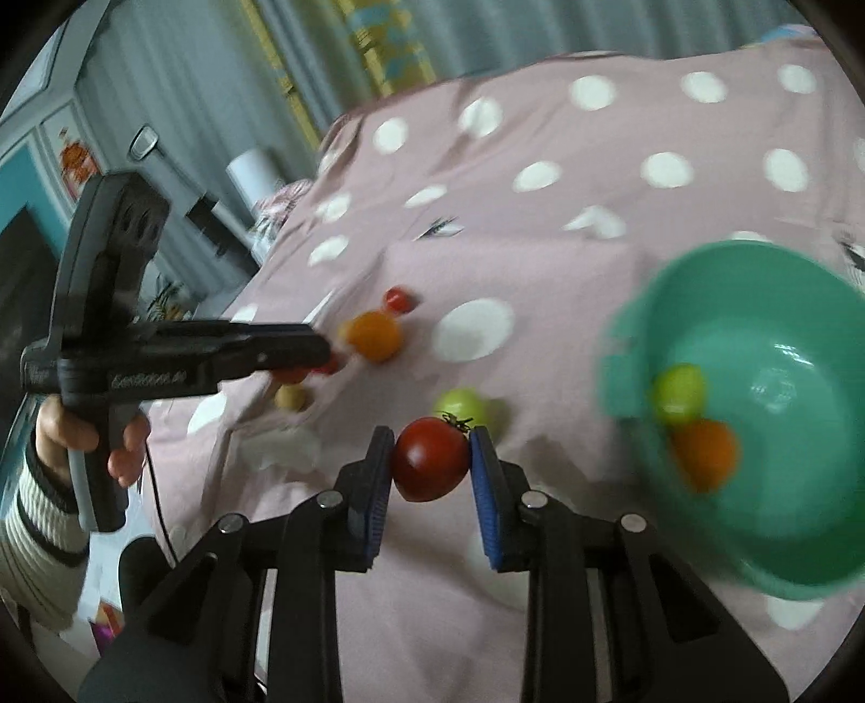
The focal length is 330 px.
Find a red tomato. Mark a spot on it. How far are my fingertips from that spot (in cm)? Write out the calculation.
Where the fingertips would meet: at (437, 444), depth: about 12.9 cm
Red tomato: at (429, 460), depth: about 10.8 cm
Forward = object depth - fingertip depth = 10.8 - 12.9 = -2.1 cm
Right of the fingertips: about -0.3 cm
Down from the fingertips: about 0.0 cm
Total distance = sqrt(forward^2 + right^2 + down^2) = sqrt((-2.1)^2 + (-0.3)^2 + 0.0^2) = 2.1 cm
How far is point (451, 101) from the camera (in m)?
0.467
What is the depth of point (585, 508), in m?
0.129
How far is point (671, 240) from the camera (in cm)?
26.5
